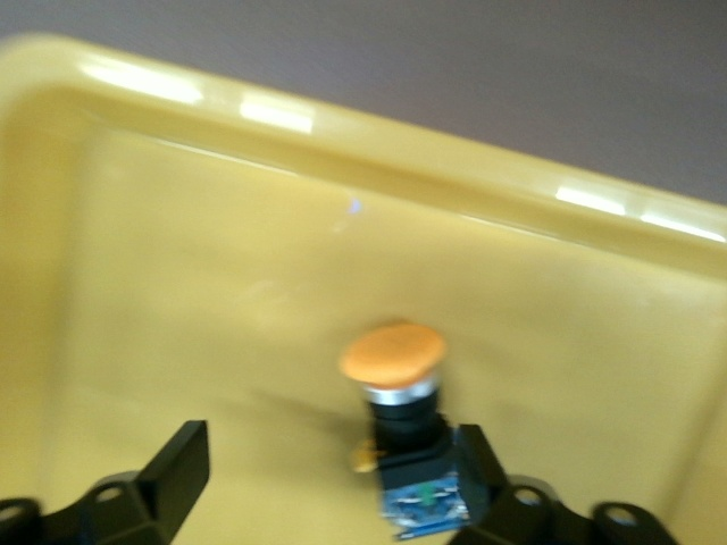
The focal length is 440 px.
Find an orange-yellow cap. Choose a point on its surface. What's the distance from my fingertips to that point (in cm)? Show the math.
Where the fingertips would meet: at (337, 434), depth ≈ 16.4 cm
Orange-yellow cap: at (392, 357), depth ≈ 16.4 cm
Forward = object depth − fingertip depth = 16.4 − 16.4 = 0.0 cm
Right of the fingertips ≈ 2.1 cm
Down from the fingertips ≈ -2.9 cm
Straight-line distance = √(forward² + right² + down²) = √(0.0² + 2.1² + (-2.9)²) = 3.6 cm
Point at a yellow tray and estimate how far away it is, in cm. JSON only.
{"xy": [208, 229], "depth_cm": 17.9}
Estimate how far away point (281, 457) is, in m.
0.198
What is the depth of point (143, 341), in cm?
18.8
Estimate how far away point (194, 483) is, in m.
0.138
